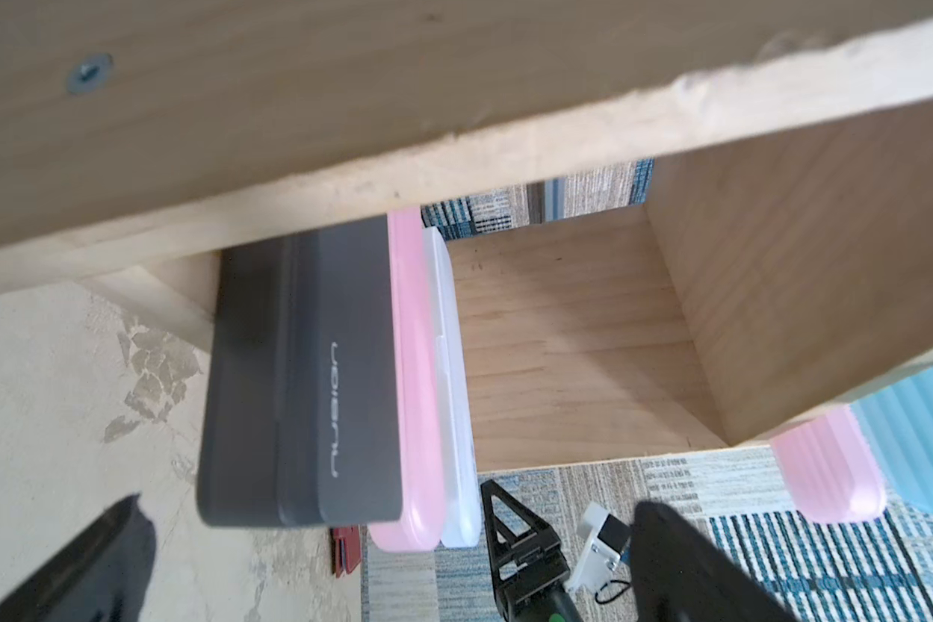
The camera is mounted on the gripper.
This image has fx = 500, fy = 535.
With respect to the fingers, the pink case at (834, 483) is located on the right.
Moving straight along its axis, the tool tip reaches the level of the pink case at (834, 483) after 4.8 inches.
